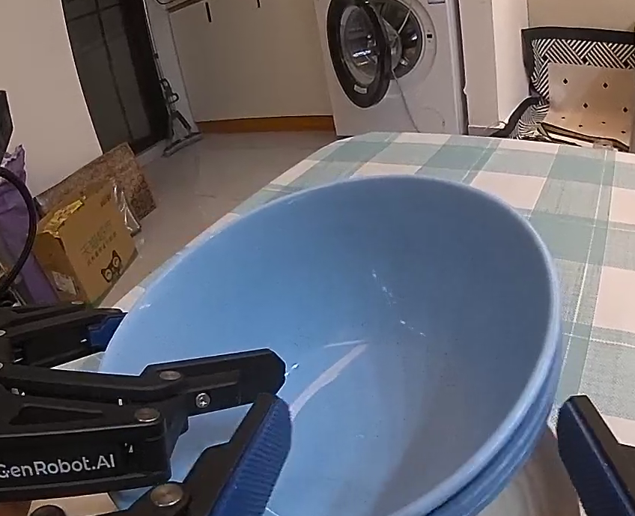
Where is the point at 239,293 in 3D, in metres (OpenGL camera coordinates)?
(-0.037, -0.016, -0.215)

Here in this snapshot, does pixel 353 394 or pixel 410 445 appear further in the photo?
pixel 353 394

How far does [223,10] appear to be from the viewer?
2181 millimetres

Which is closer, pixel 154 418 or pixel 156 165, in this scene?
pixel 154 418

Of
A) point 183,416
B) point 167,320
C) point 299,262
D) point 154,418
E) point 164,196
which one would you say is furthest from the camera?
point 164,196

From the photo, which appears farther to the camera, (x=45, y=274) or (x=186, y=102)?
(x=186, y=102)

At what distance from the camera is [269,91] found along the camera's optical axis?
231.5 centimetres

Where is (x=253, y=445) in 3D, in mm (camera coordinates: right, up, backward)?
(-15, -40, -94)

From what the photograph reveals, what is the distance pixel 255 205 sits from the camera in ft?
1.773

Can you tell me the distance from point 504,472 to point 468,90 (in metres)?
1.756

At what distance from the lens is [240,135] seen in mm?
2582

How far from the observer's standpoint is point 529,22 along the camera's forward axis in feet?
5.708

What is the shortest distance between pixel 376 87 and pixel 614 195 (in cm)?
129.3

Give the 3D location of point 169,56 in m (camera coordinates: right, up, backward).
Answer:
(-0.964, 1.221, -2.539)

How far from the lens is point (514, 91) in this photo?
1708mm

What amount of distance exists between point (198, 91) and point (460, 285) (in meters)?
2.794

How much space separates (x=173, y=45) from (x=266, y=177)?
134.7 cm

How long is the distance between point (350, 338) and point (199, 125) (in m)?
2.848

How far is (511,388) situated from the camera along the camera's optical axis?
0.138m

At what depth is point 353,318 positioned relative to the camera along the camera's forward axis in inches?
8.51

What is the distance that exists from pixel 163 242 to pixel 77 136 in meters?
0.605

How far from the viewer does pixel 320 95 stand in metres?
2.132

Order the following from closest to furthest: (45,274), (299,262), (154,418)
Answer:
(154,418), (299,262), (45,274)
